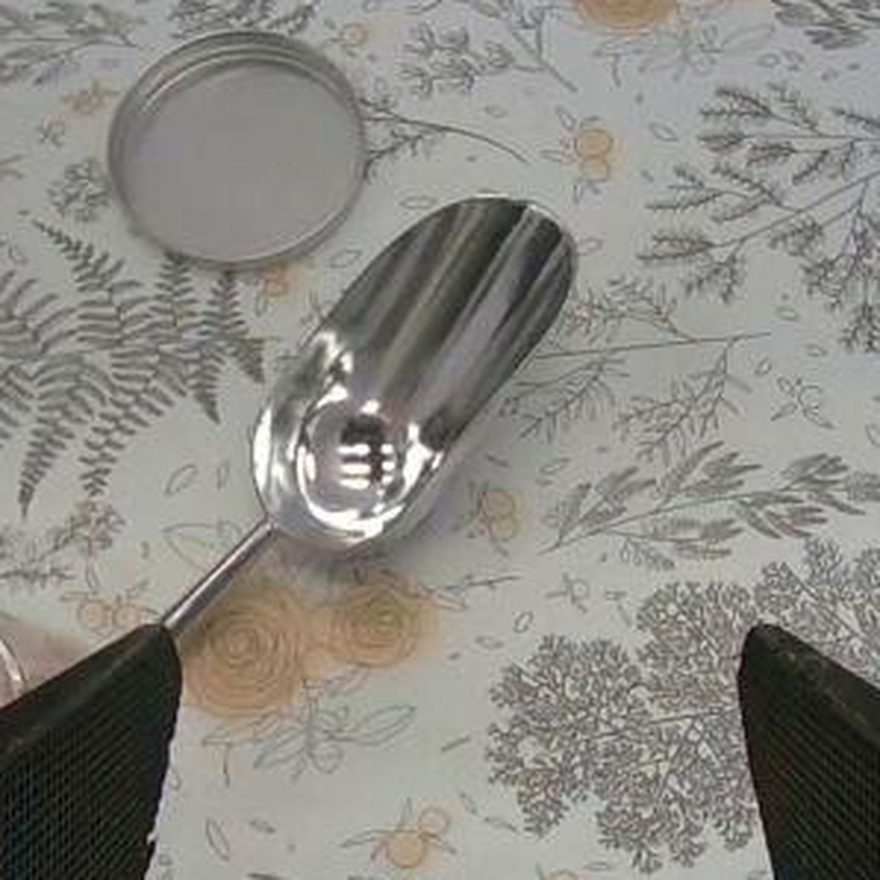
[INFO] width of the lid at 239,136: 8.7 cm.
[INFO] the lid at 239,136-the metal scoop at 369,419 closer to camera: The metal scoop.
